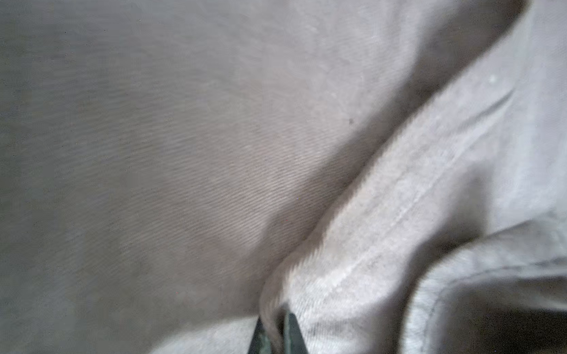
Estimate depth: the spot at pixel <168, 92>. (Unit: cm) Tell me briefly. The spot at pixel <168, 92> lies at roughly 7.9 cm from the camera.
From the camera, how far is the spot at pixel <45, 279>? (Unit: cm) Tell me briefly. The distance from the camera to the spot at pixel <45, 279> is 8.0 cm.
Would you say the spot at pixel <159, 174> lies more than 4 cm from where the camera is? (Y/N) Y
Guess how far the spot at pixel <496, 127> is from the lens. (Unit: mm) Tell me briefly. The camera sees the spot at pixel <496, 127> at a depth of 102 mm.
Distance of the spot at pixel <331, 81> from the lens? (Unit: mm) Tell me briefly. The spot at pixel <331, 81> appears at a camera distance of 90 mm.
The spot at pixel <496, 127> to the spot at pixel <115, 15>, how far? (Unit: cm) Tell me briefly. Straight-line distance, the spot at pixel <496, 127> to the spot at pixel <115, 15>: 14.7 cm.
